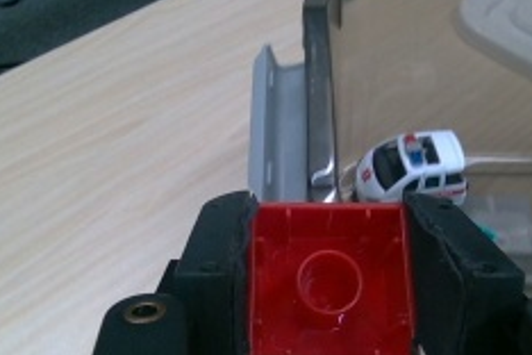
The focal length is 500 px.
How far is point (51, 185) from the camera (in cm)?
32.5
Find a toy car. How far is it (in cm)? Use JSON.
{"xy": [417, 162], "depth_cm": 27.6}
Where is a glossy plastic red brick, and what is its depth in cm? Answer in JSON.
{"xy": [333, 312], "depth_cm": 9.4}
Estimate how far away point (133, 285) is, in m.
0.285
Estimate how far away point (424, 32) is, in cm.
26.0
